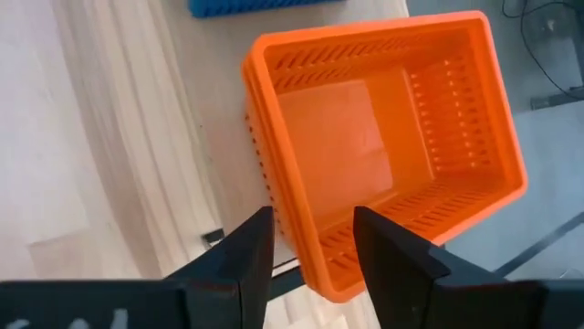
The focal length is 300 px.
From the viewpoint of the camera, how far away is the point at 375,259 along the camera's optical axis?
0.284ft

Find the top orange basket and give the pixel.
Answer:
[383,156]

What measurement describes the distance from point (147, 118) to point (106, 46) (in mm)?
79

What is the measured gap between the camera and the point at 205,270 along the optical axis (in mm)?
61

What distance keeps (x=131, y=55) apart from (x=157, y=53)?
0.081 ft

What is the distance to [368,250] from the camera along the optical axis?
92 mm

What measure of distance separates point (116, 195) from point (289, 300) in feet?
0.746

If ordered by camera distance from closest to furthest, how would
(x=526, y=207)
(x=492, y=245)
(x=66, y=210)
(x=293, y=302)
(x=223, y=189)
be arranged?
(x=223, y=189) → (x=66, y=210) → (x=293, y=302) → (x=492, y=245) → (x=526, y=207)

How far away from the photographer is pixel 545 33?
2.377m

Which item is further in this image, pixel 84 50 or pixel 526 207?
pixel 526 207

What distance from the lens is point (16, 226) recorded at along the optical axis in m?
0.253

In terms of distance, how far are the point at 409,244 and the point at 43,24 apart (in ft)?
1.169

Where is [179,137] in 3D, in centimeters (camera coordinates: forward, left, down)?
(31.4, 11.8, -3.1)

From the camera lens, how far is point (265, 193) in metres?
0.189

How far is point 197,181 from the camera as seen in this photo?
0.320m

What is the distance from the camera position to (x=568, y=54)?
2511 millimetres

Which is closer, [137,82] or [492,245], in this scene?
[137,82]

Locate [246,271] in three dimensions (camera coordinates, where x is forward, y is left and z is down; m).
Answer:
(0.062, 0.009, 0.022)
